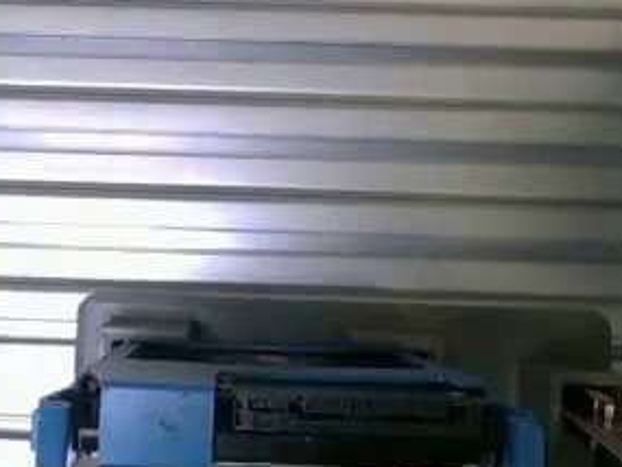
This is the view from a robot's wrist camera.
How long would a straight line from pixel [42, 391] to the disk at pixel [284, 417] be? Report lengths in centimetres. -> ~18.1cm
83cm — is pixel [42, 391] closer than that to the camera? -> yes
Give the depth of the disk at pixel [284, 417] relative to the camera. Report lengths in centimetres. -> ~19.9cm
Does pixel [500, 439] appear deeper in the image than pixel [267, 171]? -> no
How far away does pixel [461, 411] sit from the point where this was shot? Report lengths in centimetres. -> ~20.5cm
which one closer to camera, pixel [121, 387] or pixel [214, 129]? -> pixel [121, 387]
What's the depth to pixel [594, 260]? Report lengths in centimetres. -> ~36.4cm
